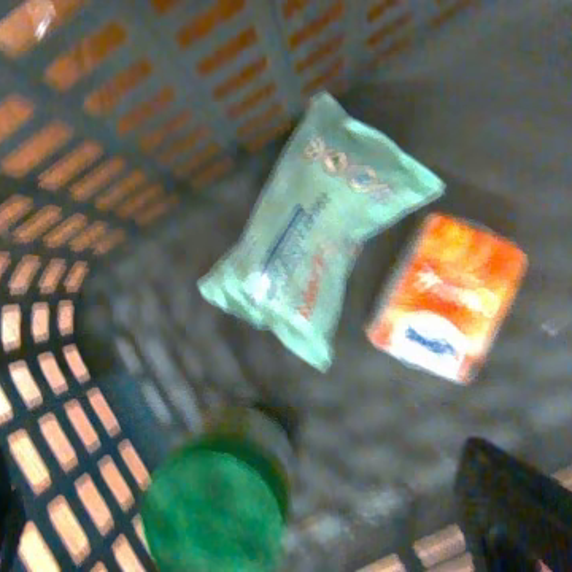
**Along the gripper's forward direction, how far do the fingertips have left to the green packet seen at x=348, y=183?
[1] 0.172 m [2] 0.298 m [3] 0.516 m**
1

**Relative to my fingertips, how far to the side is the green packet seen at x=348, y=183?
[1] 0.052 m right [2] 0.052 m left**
1

